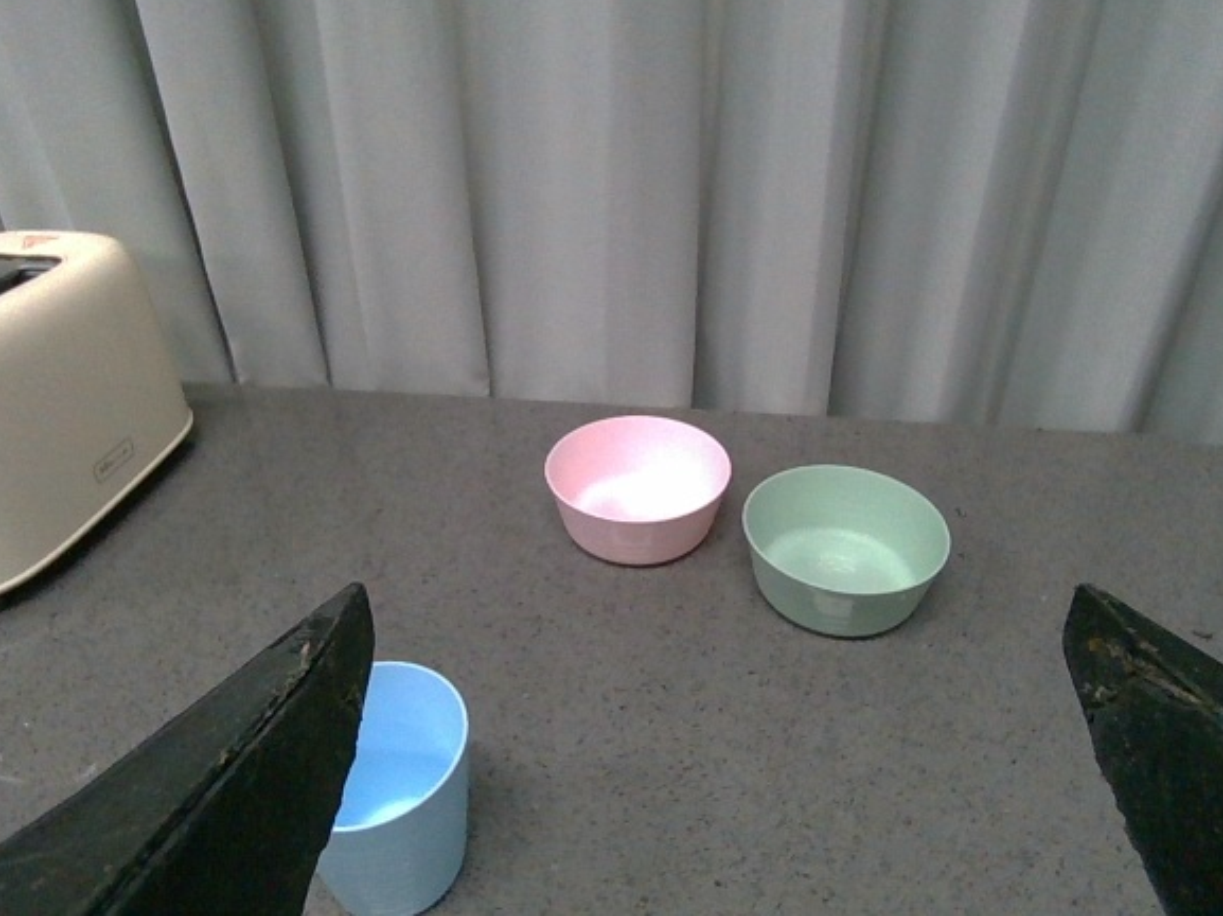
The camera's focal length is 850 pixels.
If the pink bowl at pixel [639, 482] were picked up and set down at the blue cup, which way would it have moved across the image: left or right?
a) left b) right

a

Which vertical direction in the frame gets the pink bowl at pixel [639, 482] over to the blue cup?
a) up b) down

b

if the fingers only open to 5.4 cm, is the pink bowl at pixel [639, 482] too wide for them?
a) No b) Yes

b

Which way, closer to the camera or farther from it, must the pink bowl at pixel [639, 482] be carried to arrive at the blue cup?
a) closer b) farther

a

